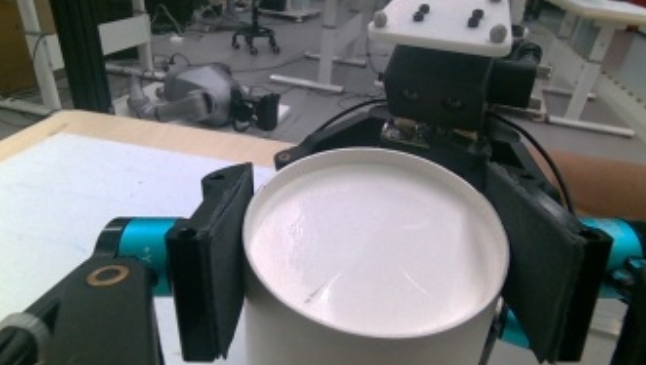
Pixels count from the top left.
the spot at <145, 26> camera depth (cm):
247.6
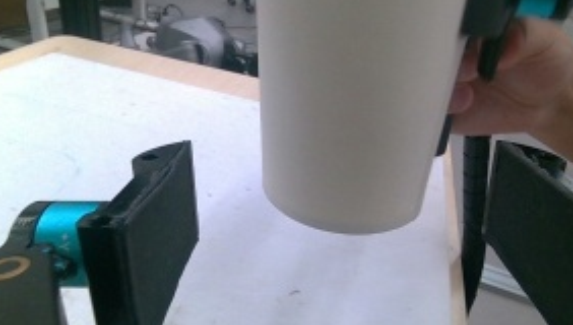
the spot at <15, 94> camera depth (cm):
46.9
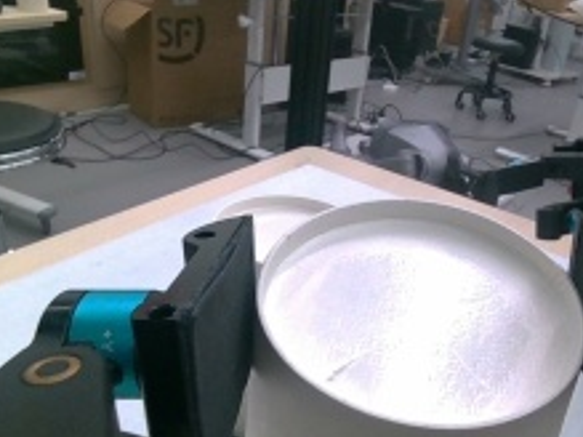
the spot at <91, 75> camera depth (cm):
295.7
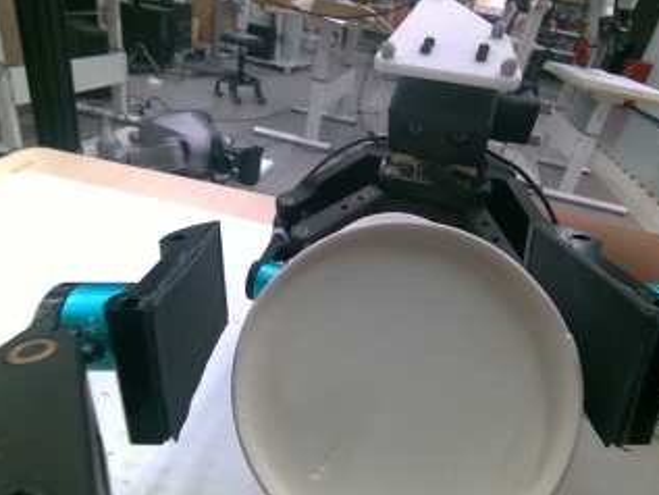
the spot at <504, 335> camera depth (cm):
8.6
